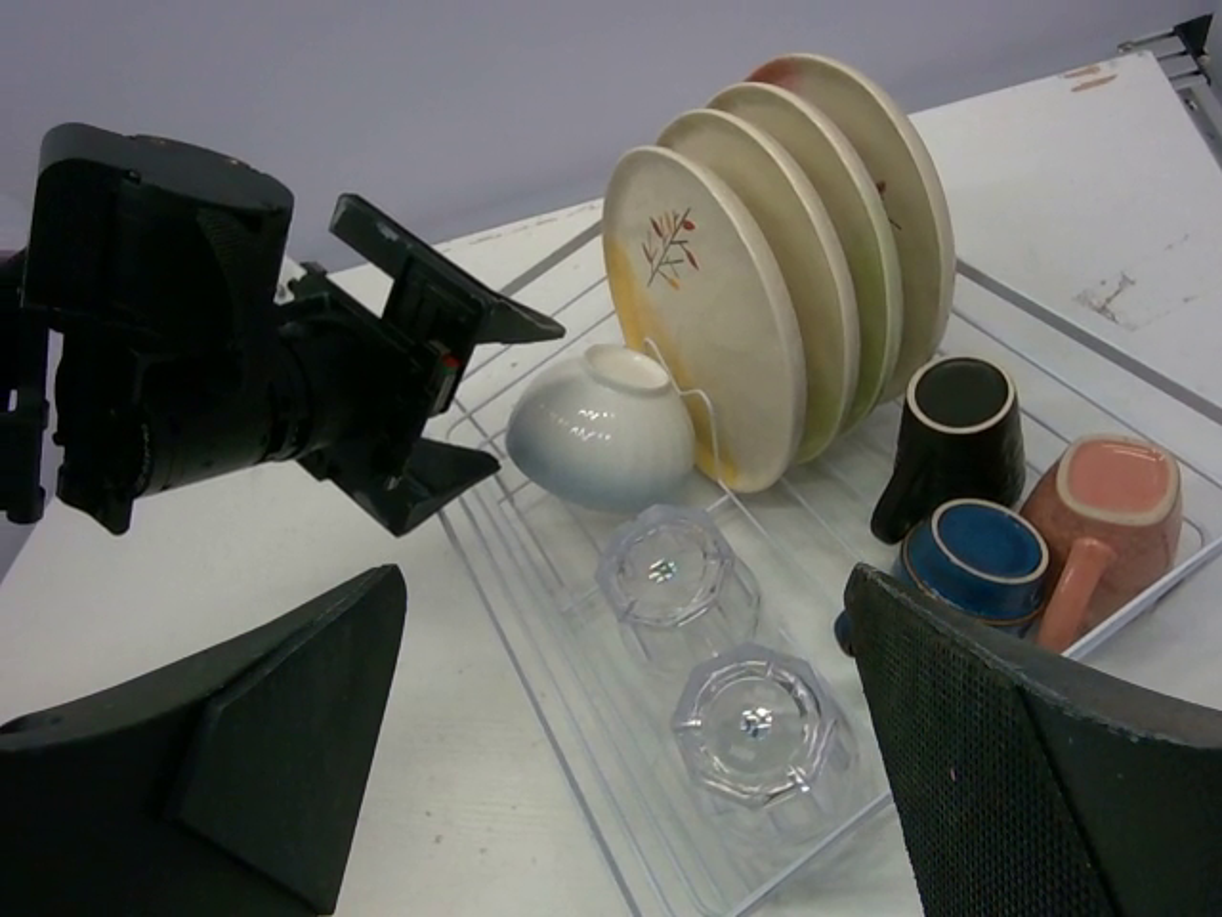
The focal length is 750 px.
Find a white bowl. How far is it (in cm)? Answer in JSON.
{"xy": [600, 434], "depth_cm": 42.2}
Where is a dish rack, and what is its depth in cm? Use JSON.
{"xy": [527, 545], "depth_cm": 53.9}
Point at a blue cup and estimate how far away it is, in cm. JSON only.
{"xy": [974, 554], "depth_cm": 32.6}
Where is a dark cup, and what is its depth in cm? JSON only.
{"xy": [961, 428], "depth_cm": 35.8}
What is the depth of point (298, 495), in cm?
66.2
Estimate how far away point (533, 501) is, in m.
0.559
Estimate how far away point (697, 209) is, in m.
0.389
